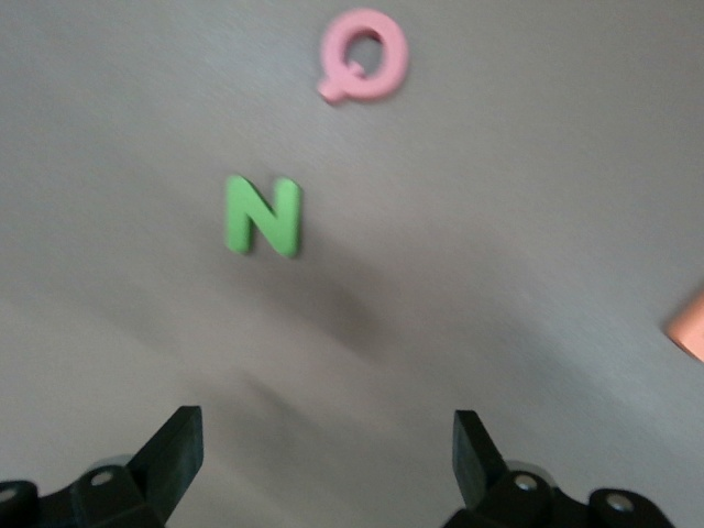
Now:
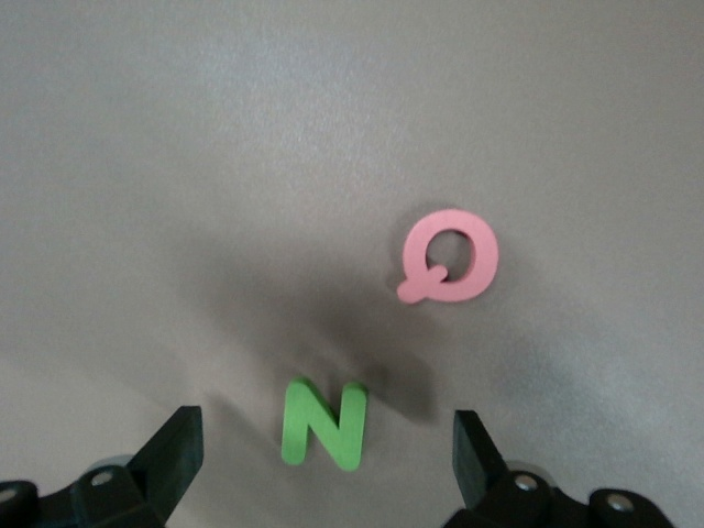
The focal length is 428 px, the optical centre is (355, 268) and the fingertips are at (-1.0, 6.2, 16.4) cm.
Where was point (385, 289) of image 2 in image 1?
[311, 93]
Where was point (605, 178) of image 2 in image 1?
out of view
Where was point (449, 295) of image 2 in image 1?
[367, 91]
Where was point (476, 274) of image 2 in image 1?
[390, 67]
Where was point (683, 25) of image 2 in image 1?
out of view
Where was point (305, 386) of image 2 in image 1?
[243, 180]
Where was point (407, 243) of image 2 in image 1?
[325, 44]
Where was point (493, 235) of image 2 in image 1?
[399, 29]
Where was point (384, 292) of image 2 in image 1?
[310, 96]
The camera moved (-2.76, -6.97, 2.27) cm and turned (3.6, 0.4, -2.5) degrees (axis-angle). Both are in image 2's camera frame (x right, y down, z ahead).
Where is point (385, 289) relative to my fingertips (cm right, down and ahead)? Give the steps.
In image 1: (311, 93)
Lens distortion: small
Without the rotation = (311, 93) rotated by (-3.6, -0.4, 2.5) degrees = (316, 122)
Disparity in y = 122 − 289 = -167 px
Pixels from centre = 122 − 268 = -146 px
Depth = (focal length × move down − pixels from centre × move ahead) / disparity = (428 × (-6.97) − (-146) × 2.27) / (-167) = (-2983.16 − (-331.42)) / (-167) = -2651.74 / (-167) = 15.9 cm
Right of the camera = (x − centre x) × depth / focal length = (385 − 355) × 15.9 / 428 = 1.1 cm
Down from the camera = (y − centre y) × depth / focal length = (289 − 268) × 15.9 / 428 = 0.8 cm
From the fingertips = (right, down, depth) − fingertips = (1.1, 0.8, 15.9) − (-1.0, 6.2, 16.4) = (2.1, -5.4, -0.5) cm
Between the fingers? no
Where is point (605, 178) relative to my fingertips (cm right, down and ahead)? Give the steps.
In image 1: out of view, so can't triangulate
Estimated depth ≈ 15.1 cm
Right of the camera = (x − centre x) × depth / focal length = (605 − 355) × 15.1 / 428 = 8.8 cm
Down from the camera = (y − centre y) × depth / focal length = (178 − 268) × 15.1 / 428 = -3.2 cm
From the fingertips = (right, down, depth) − fingertips = (8.8, -3.2, 15.1) − (-1.0, 6.2, 16.4) = (9.8, -9.4, -1.3) cm
Between the fingers? no
